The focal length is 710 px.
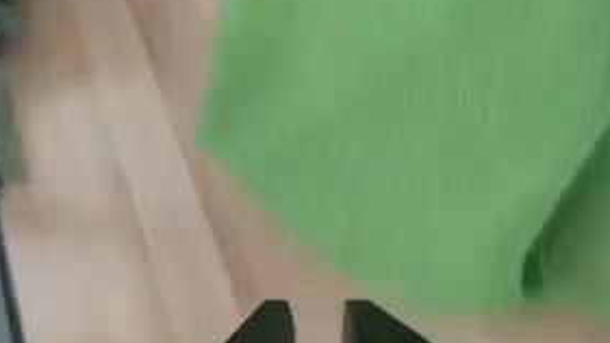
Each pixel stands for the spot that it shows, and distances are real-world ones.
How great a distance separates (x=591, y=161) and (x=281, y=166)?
12.0cm

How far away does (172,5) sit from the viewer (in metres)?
0.34

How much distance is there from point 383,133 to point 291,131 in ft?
0.14

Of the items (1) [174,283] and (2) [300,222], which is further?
(1) [174,283]

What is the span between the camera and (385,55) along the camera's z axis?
0.782ft

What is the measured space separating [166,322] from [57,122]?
0.17 m

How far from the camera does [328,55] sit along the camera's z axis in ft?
0.84

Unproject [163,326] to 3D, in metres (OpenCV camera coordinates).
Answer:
(-0.065, 0.071, 0.316)

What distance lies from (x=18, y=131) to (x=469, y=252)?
13.68 inches

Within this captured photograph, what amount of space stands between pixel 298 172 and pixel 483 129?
0.08 m

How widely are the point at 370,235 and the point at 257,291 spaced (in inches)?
2.39

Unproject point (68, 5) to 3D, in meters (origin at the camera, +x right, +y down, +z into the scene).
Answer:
(-0.141, -0.099, 0.416)

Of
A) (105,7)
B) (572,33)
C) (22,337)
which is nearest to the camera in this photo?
(572,33)

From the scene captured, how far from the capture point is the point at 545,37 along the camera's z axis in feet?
0.64

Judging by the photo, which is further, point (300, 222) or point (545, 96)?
point (300, 222)

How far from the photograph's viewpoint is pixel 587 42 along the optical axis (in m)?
0.19

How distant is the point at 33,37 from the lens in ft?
1.48

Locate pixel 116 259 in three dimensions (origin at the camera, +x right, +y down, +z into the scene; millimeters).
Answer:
(-96, 45, 352)

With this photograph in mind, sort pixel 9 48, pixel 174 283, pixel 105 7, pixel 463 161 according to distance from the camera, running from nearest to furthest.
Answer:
1. pixel 463 161
2. pixel 174 283
3. pixel 105 7
4. pixel 9 48

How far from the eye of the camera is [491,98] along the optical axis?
20.8 cm

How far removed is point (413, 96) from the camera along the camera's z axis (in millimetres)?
229

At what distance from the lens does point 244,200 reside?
284 mm
